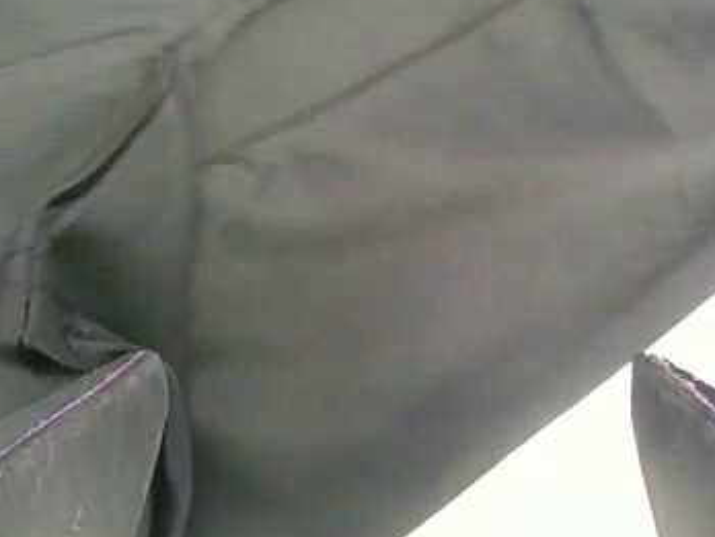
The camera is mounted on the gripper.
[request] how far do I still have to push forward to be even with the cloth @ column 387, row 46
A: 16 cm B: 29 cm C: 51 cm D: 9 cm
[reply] D
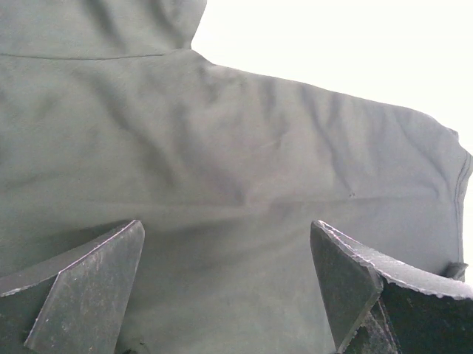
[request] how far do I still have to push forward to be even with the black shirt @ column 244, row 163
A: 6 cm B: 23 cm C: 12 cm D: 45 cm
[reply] A
